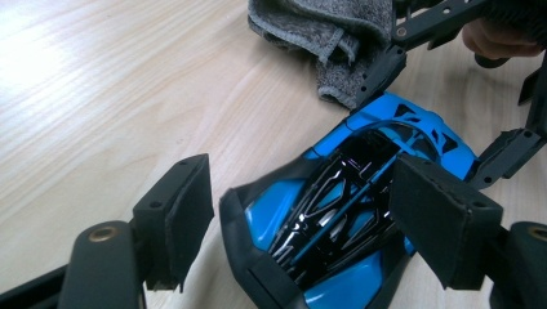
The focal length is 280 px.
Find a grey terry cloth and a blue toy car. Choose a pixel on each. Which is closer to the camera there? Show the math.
Grey terry cloth: at (337, 28), depth ≈ 17.5 cm
Blue toy car: at (320, 250), depth ≈ 9.1 cm
Depths: 9.1 < 17.5
Closer to the camera: blue toy car
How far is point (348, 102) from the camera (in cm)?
18.1
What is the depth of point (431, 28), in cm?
14.9
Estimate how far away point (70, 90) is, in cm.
16.0
